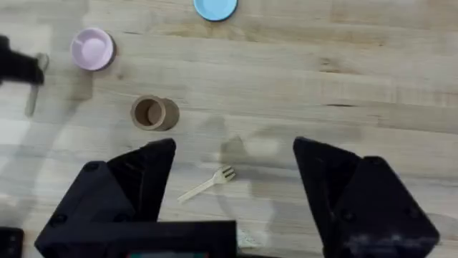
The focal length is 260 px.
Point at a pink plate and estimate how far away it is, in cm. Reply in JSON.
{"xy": [94, 49], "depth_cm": 48.5}
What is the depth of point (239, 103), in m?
0.47
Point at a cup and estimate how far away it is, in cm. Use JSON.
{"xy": [149, 113], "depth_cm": 46.0}
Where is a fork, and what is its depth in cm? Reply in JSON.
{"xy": [207, 183], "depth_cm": 46.7}
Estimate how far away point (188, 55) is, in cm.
48.3
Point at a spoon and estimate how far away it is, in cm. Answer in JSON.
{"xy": [32, 97], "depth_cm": 49.1}
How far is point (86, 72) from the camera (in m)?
0.49
